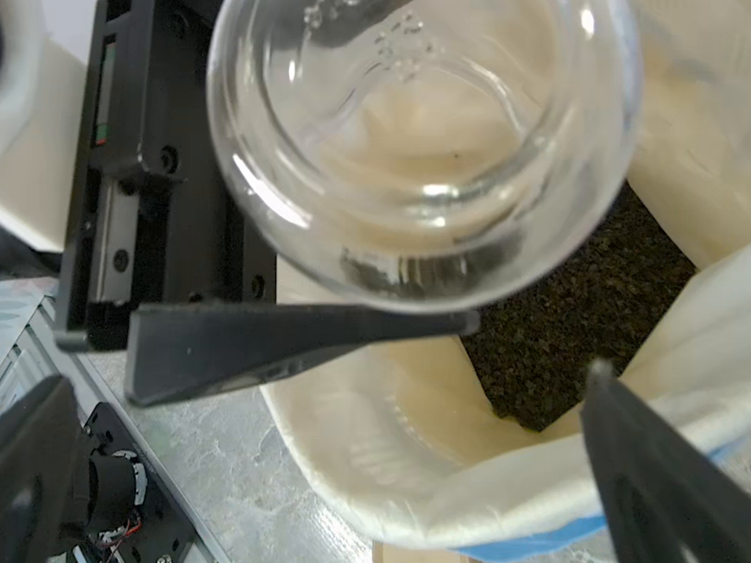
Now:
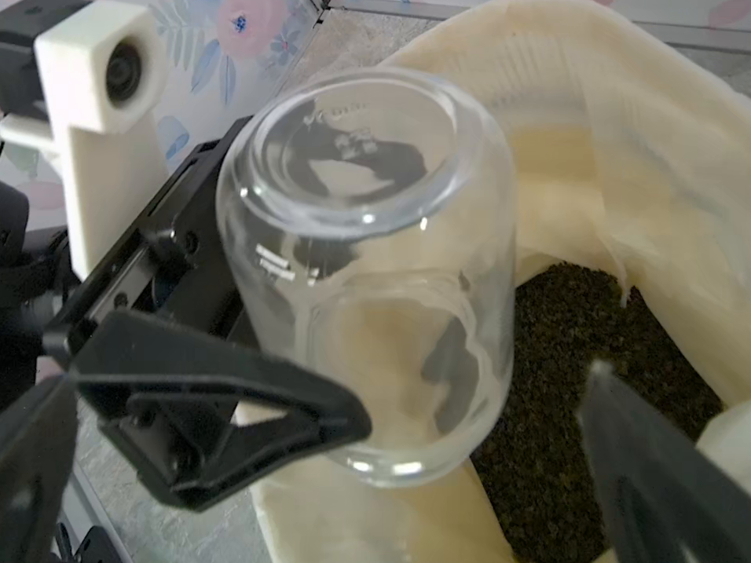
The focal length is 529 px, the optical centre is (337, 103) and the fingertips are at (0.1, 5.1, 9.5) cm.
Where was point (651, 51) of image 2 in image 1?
out of view
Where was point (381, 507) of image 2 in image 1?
[372, 365]
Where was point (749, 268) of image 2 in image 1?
[741, 131]
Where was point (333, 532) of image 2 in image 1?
[327, 384]
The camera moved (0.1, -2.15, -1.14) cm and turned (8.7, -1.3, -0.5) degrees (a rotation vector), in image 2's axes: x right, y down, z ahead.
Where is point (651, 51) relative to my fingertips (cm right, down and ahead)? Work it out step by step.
In image 1: out of view, so can't triangulate
Depth by eye ≈ 24.0 cm
Right of the camera ≈ 14.3 cm
Down from the camera ≈ -2.2 cm
Offset = (right, down, depth) - fingertips = (14.3, -2.2, 24.0) - (0.1, 5.1, 9.5) = (14.2, -7.3, 14.5) cm
Between the fingers? no
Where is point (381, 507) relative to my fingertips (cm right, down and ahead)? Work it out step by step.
In image 1: (372, 365)
Lens distortion: small, but non-square pixels can throw off triangulation
Depth by eye ≈ 27.1 cm
Right of the camera ≈ 2.3 cm
Down from the camera ≈ 19.4 cm
Offset = (right, down, depth) - fingertips = (2.3, 19.4, 27.1) - (0.1, 5.1, 9.5) = (2.2, 14.3, 17.6) cm
Between the fingers? no
